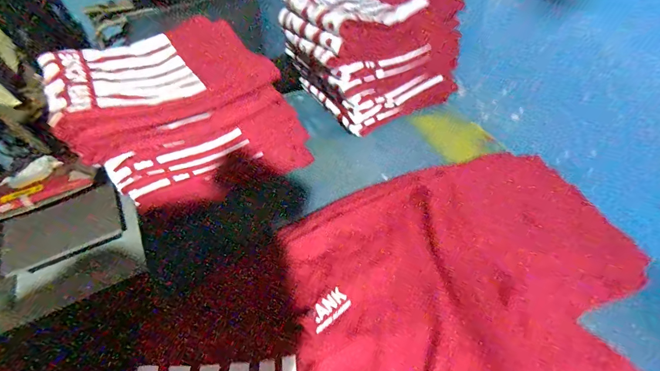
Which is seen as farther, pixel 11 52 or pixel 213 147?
pixel 11 52

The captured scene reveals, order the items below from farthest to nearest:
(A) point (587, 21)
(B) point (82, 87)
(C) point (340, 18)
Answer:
1. (A) point (587, 21)
2. (C) point (340, 18)
3. (B) point (82, 87)

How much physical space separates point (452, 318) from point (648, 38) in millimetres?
524

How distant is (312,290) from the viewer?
477mm

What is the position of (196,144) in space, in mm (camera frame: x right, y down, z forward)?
(-202, -62, 505)

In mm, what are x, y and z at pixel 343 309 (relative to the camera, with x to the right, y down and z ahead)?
(16, 164, 464)

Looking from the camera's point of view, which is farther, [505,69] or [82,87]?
[505,69]

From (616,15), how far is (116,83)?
30.53 inches

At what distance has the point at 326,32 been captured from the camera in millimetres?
562

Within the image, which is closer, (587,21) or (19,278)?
(587,21)

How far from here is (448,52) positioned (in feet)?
2.333

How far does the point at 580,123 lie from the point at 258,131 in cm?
56.9

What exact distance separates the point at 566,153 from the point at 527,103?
118mm

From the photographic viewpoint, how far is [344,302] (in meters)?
0.471

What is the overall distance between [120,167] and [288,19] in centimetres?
41.0

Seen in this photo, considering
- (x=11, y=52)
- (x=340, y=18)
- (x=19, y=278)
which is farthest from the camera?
(x=19, y=278)

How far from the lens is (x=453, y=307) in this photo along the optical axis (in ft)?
1.558

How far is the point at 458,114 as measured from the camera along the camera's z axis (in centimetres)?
79.4

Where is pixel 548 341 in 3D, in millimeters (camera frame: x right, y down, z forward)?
(258, 185, 432)

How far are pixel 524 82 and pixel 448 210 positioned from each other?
1.070 ft

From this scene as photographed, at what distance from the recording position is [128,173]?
1.531ft

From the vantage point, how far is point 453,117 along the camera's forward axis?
2.525ft

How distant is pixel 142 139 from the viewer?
450 millimetres
